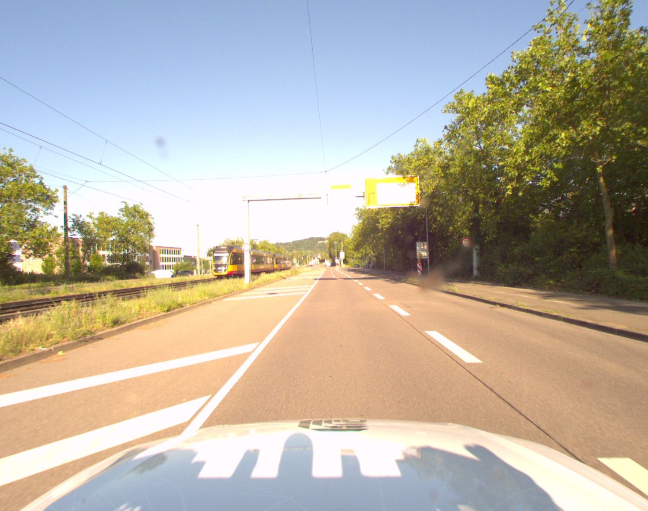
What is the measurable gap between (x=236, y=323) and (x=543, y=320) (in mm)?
7799

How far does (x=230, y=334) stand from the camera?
9109mm

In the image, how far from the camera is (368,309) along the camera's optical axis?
1379 cm

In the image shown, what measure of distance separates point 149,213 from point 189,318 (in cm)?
5805

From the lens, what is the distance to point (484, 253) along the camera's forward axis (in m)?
29.0

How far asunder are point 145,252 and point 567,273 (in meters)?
60.6

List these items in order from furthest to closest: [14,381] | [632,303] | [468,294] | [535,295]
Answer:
[468,294]
[535,295]
[632,303]
[14,381]

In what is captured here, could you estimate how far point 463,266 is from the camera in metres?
31.3

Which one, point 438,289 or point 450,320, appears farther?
point 438,289

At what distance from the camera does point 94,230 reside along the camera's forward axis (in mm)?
53881

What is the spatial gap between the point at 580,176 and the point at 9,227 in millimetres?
47476

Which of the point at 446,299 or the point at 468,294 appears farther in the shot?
the point at 468,294

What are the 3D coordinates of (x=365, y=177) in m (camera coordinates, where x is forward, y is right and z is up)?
(28.43, 2.83, 5.20)

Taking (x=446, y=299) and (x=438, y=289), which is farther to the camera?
(x=438, y=289)

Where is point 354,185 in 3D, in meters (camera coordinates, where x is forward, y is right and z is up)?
(28.69, 2.13, 4.74)

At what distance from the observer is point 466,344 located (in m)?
7.64

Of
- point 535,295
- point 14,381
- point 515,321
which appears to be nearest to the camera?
point 14,381

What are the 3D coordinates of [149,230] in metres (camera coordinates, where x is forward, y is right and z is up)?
(65.65, -27.19, 3.72)

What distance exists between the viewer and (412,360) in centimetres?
642

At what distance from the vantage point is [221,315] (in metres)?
12.4

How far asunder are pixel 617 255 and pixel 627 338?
9050mm

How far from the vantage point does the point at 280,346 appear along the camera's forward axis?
770cm

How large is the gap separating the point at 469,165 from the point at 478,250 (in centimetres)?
651
